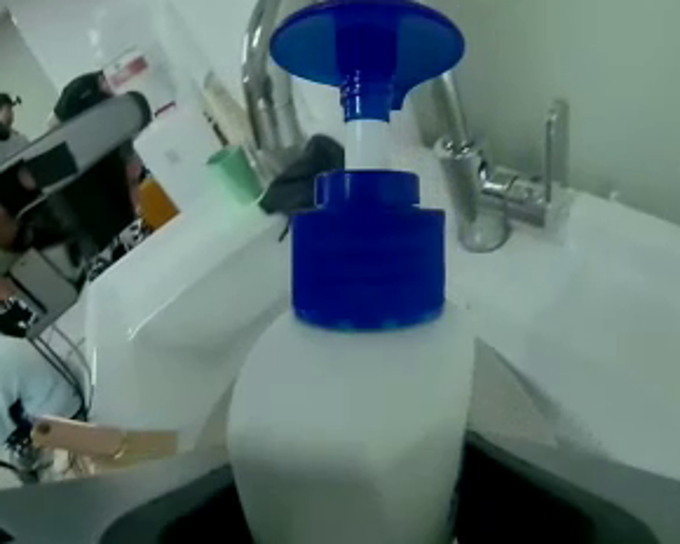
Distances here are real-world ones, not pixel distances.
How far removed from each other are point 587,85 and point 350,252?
0.377 m

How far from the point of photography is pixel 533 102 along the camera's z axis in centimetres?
35.7

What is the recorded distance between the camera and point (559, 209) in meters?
0.226

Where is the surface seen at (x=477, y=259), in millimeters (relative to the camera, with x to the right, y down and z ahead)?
(126, -12, 311)

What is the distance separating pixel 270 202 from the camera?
21.51 inches

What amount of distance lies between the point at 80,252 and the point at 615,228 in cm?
39.4

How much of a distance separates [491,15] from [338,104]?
250 millimetres

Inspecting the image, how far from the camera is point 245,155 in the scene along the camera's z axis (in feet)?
1.914

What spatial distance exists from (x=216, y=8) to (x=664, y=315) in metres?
0.970

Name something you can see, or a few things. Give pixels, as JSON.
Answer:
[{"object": "bottle", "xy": [348, 425]}]

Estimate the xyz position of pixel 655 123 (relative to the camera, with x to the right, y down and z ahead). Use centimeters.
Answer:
(28.7, -13.9, 23.7)

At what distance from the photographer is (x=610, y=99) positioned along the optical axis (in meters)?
0.267

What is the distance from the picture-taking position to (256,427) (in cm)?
6.5

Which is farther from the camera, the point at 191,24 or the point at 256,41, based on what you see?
the point at 191,24

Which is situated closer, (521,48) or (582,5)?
(582,5)

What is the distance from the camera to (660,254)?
0.655ft

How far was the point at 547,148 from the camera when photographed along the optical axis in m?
0.192

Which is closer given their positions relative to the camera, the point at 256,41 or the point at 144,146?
the point at 256,41
